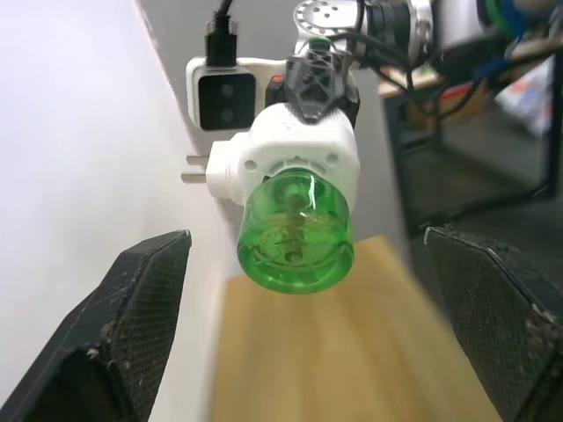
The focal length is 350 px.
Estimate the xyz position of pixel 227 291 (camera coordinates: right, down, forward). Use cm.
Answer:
(-9.3, 14.5, 60.5)

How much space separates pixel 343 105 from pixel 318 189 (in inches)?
2.39

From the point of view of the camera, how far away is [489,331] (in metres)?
0.073

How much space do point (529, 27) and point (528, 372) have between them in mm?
318

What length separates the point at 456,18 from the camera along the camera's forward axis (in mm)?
290

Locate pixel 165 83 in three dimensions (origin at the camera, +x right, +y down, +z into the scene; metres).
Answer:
(-0.227, -0.249, 0.682)

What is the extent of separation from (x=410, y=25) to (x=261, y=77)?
155 mm

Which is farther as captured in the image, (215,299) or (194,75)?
(215,299)

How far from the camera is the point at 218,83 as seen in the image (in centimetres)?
23.3

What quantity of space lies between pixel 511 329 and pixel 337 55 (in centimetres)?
17.0

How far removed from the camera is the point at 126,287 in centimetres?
6.7

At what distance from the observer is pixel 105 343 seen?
5.7 centimetres

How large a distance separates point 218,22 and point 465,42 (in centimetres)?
21.9

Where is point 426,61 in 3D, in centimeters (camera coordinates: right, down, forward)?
(13.7, -13.8, 32.1)

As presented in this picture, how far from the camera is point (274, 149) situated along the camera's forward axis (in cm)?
14.6

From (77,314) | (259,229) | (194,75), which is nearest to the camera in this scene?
(77,314)

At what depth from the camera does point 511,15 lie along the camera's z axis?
10.70 inches

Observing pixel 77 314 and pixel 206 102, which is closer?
pixel 77 314

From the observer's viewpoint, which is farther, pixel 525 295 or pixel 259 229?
pixel 259 229

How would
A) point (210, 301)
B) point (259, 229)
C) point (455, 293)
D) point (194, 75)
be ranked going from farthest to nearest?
point (210, 301) → point (194, 75) → point (259, 229) → point (455, 293)

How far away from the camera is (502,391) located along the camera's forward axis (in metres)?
0.069

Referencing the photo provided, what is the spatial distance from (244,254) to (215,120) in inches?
5.83

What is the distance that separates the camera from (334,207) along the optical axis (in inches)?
5.21
